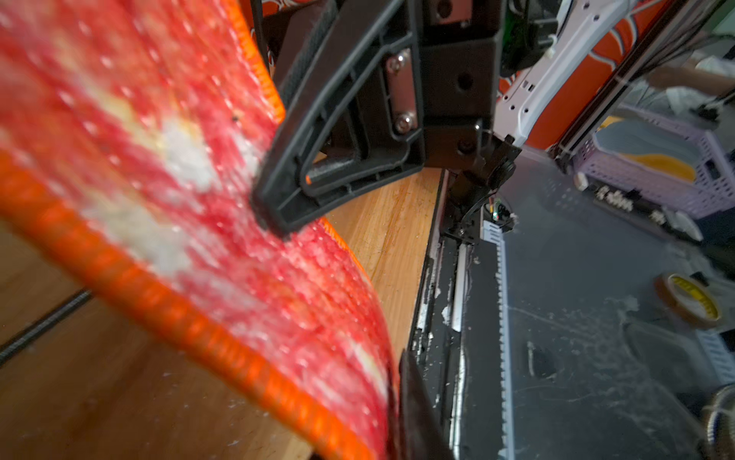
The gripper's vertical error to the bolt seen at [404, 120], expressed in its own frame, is 0.076 m up.
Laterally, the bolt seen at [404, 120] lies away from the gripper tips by 0.012 m to the right.
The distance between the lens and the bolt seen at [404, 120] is 0.098 m.
